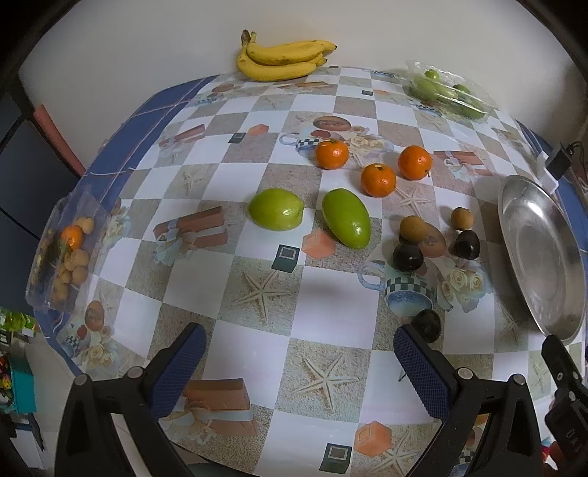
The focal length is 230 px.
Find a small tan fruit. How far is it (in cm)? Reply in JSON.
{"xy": [462, 219], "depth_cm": 18.0}
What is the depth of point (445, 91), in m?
0.257
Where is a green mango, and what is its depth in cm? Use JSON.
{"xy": [346, 214], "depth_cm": 17.9}
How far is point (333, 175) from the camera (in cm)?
23.5
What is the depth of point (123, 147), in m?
0.337
